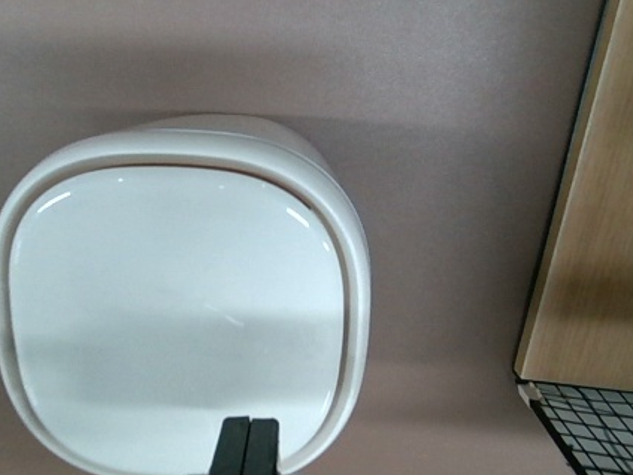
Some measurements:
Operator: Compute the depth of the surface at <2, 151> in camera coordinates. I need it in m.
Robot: 0.309 m
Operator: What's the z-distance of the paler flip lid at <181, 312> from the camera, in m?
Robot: 0.193 m
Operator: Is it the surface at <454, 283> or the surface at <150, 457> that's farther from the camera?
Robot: The surface at <454, 283>
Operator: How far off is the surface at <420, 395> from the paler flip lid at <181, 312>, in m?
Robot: 0.213 m
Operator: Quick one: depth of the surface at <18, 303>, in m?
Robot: 0.191 m
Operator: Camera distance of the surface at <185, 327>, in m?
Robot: 0.195 m
